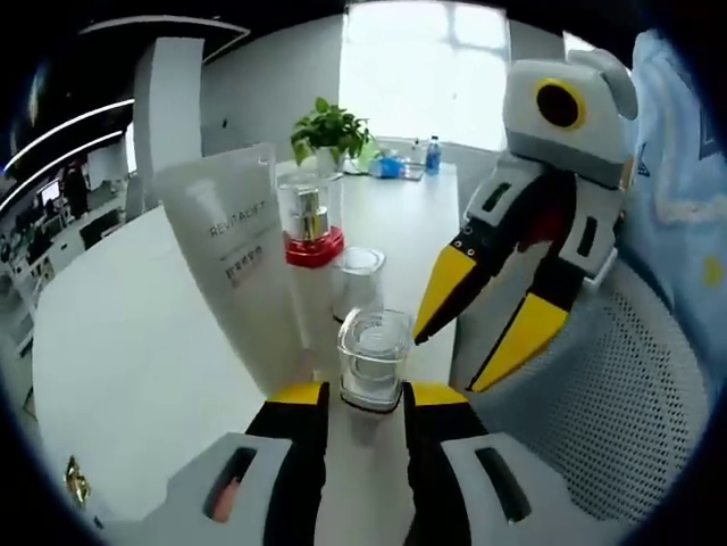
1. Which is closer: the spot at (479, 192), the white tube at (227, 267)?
The white tube at (227, 267) is in front.
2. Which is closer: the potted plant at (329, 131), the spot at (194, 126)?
The potted plant at (329, 131) is in front.
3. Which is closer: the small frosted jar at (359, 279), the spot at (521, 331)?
The spot at (521, 331) is in front.
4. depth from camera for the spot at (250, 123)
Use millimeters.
2492 mm, roughly.
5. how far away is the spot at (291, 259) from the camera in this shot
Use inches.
Close to 5.1 in.
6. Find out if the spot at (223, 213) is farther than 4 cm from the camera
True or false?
true
